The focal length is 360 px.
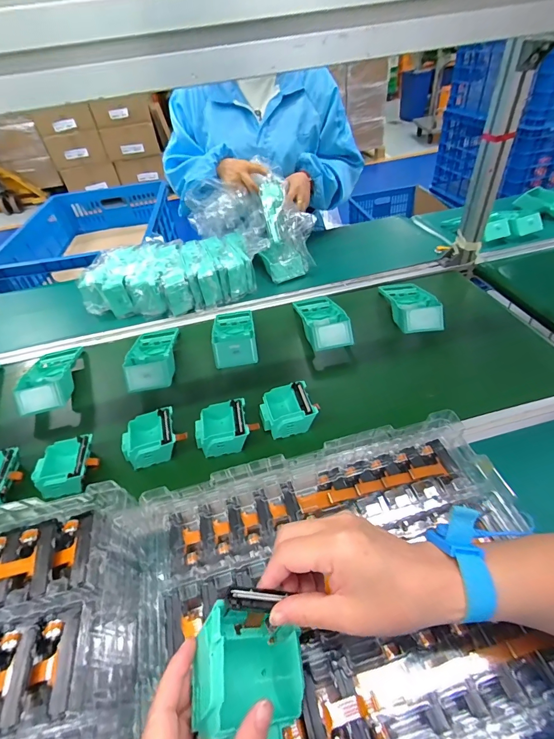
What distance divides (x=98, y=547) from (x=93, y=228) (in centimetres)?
175.2

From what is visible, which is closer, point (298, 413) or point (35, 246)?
point (298, 413)

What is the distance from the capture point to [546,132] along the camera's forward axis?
2.08 m

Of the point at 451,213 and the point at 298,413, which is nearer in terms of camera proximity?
the point at 298,413

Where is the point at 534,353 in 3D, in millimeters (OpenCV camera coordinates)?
(483, -29, 675)

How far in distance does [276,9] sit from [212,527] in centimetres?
43.5

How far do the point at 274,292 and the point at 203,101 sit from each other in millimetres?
522

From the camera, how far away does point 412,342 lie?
2.369 ft

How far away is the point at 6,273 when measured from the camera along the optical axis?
3.439 feet

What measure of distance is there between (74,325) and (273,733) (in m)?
1.15

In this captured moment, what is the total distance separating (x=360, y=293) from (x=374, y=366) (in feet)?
0.85

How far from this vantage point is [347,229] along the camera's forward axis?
1.14 metres

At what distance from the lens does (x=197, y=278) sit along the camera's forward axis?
791mm

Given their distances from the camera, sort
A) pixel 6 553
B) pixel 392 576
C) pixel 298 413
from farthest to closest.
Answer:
1. pixel 298 413
2. pixel 6 553
3. pixel 392 576

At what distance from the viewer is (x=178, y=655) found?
0.828 ft

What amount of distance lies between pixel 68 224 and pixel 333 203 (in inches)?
49.57

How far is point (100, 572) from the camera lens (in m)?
0.32

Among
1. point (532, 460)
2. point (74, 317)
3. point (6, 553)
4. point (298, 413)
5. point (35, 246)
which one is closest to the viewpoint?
point (6, 553)

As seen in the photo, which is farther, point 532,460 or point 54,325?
point 54,325

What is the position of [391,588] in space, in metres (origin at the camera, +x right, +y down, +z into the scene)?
(0.073, 0.139, 0.229)

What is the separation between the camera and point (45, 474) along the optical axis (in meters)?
0.51

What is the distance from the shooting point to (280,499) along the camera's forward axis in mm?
430

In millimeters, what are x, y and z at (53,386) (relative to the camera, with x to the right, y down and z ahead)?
(-389, 30, 627)
